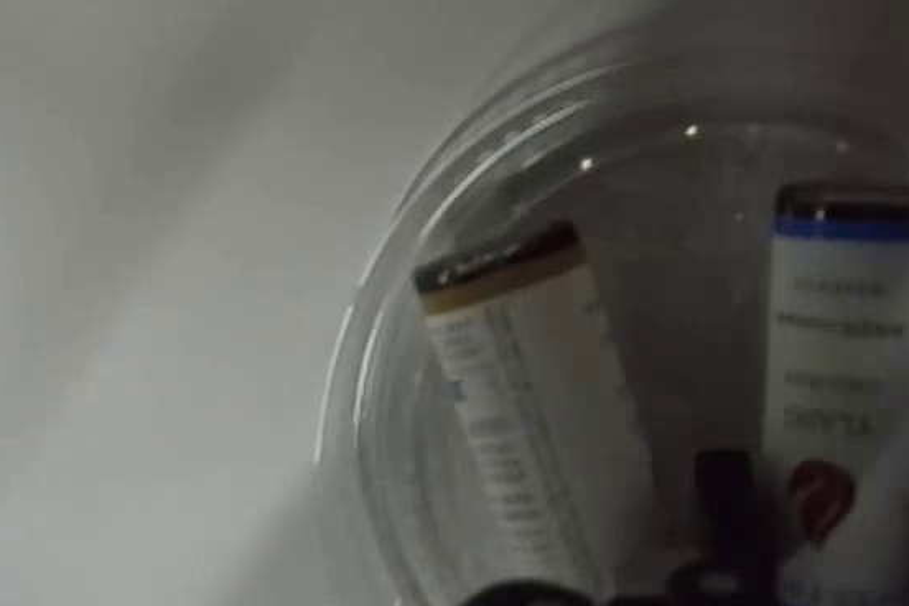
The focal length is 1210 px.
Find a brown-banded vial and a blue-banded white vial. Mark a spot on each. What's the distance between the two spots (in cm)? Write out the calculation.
Brown-banded vial: at (537, 404), depth: about 16.4 cm
Blue-banded white vial: at (858, 346), depth: about 14.7 cm
Gap in the image plane: about 4.1 cm
Depth gap = 16.4 - 14.7 = 1.7 cm
Total distance = sqrt(gap in the image plane^2 + depth gap^2) = sqrt(4.1^2 + 1.7^2) = 4.4 cm
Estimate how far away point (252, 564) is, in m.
0.200
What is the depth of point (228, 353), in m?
0.192
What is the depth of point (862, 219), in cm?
14.5
